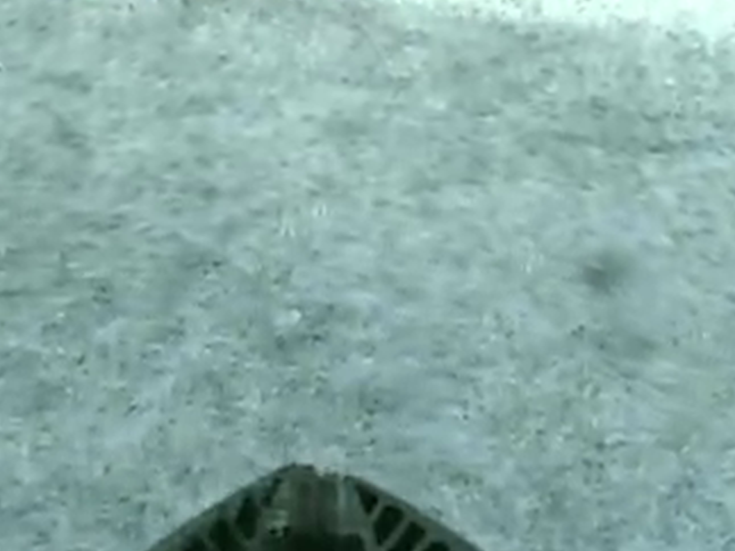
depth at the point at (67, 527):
15.8 centimetres
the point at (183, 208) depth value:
18.2 centimetres
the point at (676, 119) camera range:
20.1 centimetres
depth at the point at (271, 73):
19.5 centimetres
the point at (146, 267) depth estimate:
17.6 centimetres
